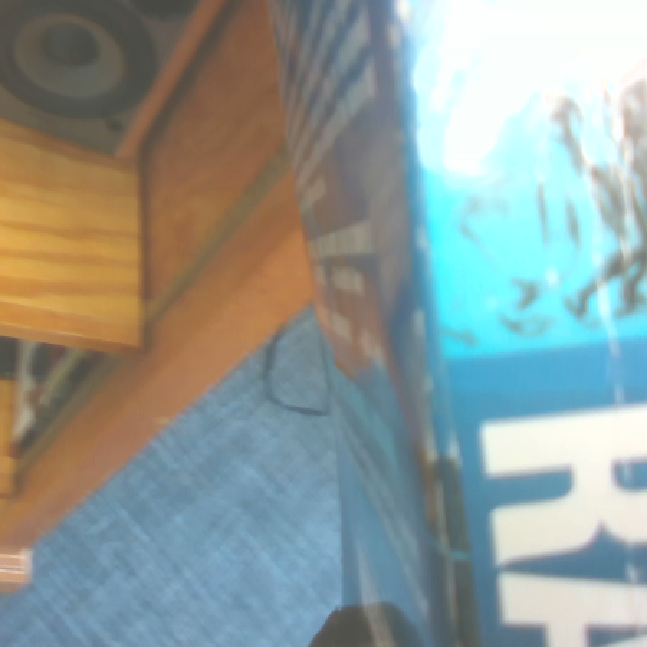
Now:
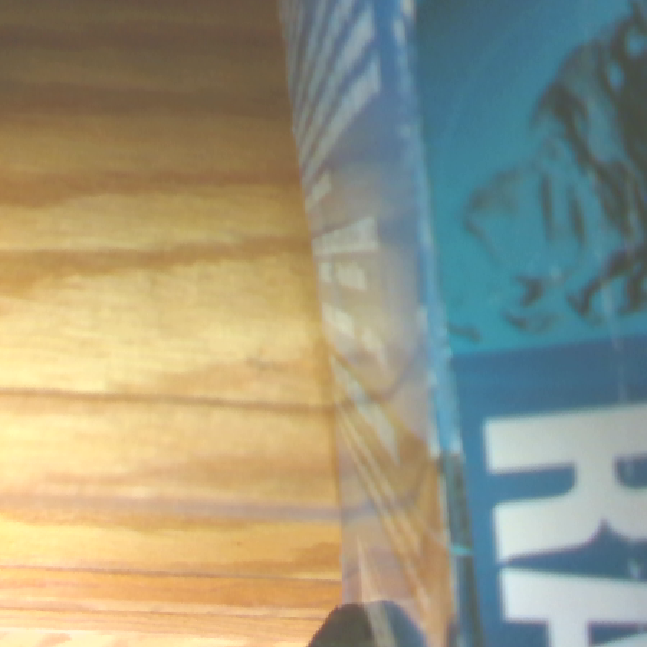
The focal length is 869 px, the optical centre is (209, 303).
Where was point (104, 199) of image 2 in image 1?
out of view
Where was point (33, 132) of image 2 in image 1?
out of view
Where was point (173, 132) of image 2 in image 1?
out of view
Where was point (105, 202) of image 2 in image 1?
out of view
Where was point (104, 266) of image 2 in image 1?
out of view
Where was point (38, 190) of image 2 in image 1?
out of view
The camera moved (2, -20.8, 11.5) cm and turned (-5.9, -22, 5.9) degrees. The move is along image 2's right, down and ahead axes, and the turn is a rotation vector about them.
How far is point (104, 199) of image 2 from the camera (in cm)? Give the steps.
In image 1: out of view, so can't triangulate
Estimated depth ~ 18.4 cm
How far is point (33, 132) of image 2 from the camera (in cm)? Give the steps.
In image 1: out of view, so can't triangulate
Estimated depth ~ 19.0 cm
